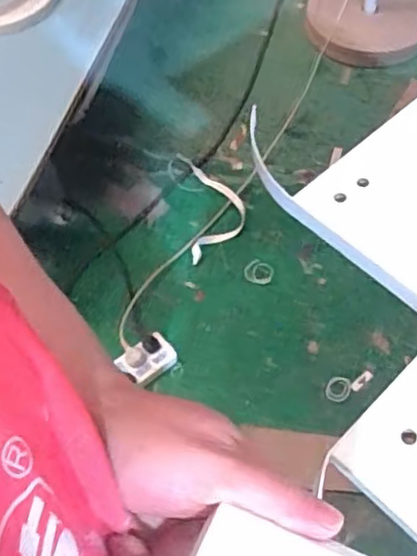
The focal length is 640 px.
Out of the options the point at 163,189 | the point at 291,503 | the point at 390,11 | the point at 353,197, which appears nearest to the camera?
the point at 291,503

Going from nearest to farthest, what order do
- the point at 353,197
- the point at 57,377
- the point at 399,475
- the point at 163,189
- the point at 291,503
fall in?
the point at 57,377, the point at 291,503, the point at 399,475, the point at 353,197, the point at 163,189

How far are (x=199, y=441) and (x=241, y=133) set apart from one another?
1.535 m

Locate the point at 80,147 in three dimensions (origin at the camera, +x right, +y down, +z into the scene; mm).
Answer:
(-318, -331, 1664)

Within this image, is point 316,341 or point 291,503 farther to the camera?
point 316,341

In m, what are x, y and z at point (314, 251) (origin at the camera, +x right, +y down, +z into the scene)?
(0.253, -0.065, 1.493)

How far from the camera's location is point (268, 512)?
9.68 inches

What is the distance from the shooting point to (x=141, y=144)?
1.693 m

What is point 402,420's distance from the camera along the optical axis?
432mm

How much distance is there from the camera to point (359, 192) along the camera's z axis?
0.550 m

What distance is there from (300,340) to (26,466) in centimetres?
126.0

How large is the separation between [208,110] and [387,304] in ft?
2.487

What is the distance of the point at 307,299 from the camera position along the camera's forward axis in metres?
1.456

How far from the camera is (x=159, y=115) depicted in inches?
68.70

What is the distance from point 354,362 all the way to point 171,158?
2.301ft

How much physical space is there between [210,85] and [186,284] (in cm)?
64.0

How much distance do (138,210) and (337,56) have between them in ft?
2.424

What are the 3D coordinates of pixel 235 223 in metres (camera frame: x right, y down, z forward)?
(0.070, -0.135, 1.568)

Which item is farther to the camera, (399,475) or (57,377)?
(399,475)

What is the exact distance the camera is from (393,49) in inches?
68.04

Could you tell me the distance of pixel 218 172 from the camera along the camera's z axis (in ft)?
5.406

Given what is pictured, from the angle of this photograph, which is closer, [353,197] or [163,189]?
[353,197]

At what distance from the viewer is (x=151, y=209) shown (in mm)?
1618
